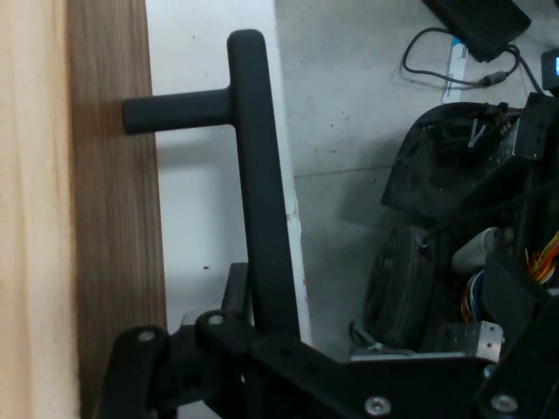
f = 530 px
Is the separation between the spot at pixel 221,351 and the camera under 0.22m? Answer in JSON.
=> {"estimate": true}
Camera-wise, the spot at pixel 457,301 or the spot at pixel 184,394, which is closer? Answer in JSON.
=> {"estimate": "spot at pixel 184,394"}
Determine the additional camera distance of the spot at pixel 453,45 over the spot at pixel 62,370. (in metres) Answer in JSON.
=> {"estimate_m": 0.812}
how far away is the spot at pixel 221,351 from the spot at pixel 354,70
(in metres) Answer in JSON.
=> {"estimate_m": 0.836}
The spot at pixel 372,178 is how far from the camera? (in metres) Answer in JSON.
=> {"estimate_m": 0.856}
Camera distance of the spot at pixel 354,70? (in metres) Answer in JSON.
=> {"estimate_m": 0.903}
Please estimate how far the spot at pixel 457,301 lies from the spot at pixel 184,394. (in metres) Answer in JSON.
=> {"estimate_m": 0.575}
